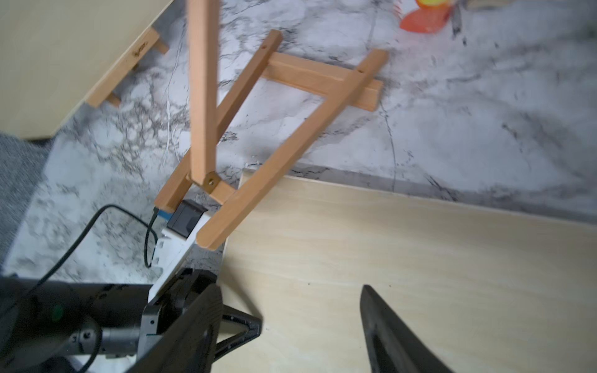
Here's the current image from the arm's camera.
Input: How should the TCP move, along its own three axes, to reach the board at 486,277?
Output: right: 17.5 cm, down: 6.9 cm, forward: 7.1 cm
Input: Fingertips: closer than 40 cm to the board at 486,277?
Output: yes
